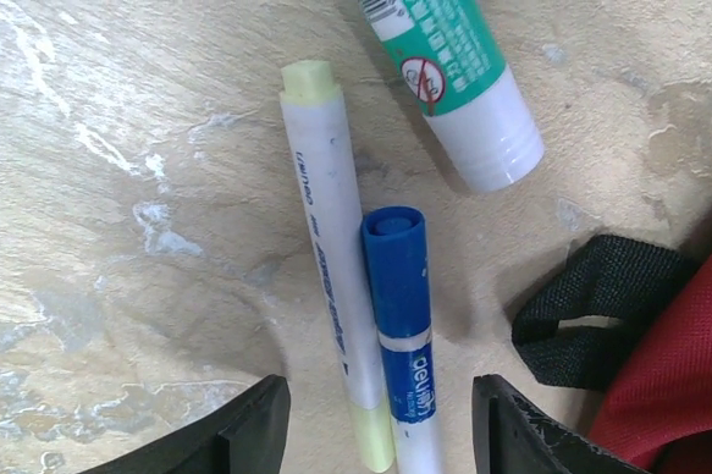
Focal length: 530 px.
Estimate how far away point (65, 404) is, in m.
0.145
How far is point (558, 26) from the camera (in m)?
0.116
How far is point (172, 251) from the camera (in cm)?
12.7
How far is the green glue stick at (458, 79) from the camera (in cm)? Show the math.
Physical span ~ 1.9 cm
Edges: (417, 103), (502, 54)
Span in the image = sqrt((502 - 417)**2 + (103 - 54)**2) = 98 px
Depth = focal length * physical span / span in the image = 530 * 1.9 / 98 = 10.3 cm
